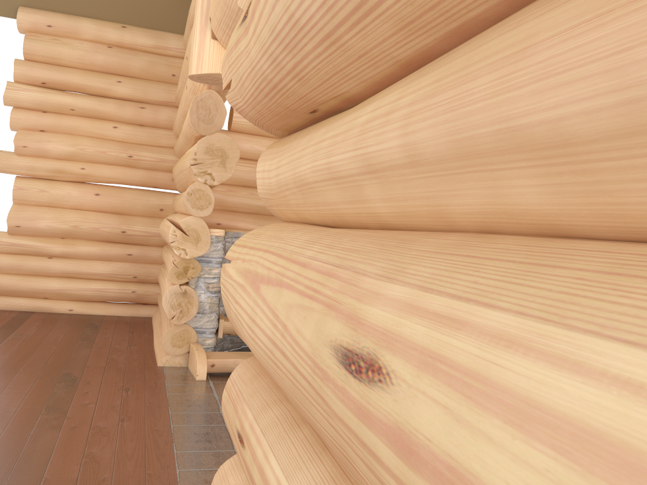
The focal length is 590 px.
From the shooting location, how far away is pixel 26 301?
28.3ft

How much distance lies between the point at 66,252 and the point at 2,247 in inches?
33.6

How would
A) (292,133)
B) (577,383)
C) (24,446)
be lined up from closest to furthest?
(577,383) → (292,133) → (24,446)

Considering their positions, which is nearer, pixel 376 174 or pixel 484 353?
pixel 484 353

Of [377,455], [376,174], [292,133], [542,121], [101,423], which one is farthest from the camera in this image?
[101,423]

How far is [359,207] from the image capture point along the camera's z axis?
1.22 metres

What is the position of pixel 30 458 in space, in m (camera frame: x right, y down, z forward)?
(-1.84, 1.36, 3.71)

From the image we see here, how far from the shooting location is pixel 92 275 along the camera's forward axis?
889cm

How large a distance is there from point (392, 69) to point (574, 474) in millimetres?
966

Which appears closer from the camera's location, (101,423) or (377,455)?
(377,455)

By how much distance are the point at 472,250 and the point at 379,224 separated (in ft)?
1.60

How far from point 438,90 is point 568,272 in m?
0.42

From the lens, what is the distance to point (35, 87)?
333 inches

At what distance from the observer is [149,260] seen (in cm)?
911

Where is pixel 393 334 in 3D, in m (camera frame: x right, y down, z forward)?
(0.08, 0.11, 0.69)

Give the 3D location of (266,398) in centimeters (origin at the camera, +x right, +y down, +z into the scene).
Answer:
(-16, 42, 160)

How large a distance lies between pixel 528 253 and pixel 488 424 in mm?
224

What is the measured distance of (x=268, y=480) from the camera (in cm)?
127

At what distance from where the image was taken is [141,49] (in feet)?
29.2

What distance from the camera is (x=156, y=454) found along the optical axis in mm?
3956

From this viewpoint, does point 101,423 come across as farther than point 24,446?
Yes

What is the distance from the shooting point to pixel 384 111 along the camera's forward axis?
41.9 inches

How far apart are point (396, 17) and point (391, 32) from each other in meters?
0.05
